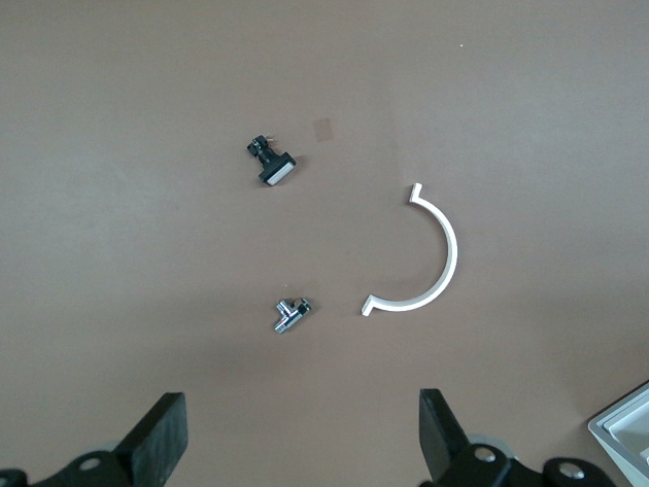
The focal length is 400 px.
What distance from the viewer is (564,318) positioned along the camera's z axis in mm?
547

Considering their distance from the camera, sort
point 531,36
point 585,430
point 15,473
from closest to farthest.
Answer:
point 15,473 < point 531,36 < point 585,430

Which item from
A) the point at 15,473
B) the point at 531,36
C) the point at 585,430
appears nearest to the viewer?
the point at 15,473

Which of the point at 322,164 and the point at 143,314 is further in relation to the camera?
the point at 143,314

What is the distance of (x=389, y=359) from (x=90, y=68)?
0.591 m

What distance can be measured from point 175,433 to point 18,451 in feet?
2.262

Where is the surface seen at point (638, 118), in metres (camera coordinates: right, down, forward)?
(0.414, -0.164, 0.519)

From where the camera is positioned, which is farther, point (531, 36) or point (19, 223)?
point (19, 223)

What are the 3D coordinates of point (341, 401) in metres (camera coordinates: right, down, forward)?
(0.025, 0.231, 0.579)

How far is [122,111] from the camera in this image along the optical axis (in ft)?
1.857

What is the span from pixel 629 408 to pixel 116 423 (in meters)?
0.743

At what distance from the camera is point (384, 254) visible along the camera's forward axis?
1.828 ft

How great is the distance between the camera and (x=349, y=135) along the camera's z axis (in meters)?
0.548

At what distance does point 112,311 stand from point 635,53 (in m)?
0.801

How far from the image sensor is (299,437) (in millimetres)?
588

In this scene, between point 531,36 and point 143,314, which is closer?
point 531,36

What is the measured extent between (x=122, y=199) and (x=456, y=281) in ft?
1.610

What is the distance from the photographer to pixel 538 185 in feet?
1.756

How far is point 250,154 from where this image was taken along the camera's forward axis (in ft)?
1.832

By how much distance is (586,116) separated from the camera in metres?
0.524

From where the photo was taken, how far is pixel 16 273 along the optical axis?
0.597 metres

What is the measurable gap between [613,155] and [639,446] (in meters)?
0.391

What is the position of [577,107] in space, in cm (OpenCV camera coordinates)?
(33.6, -18.1, 52.4)
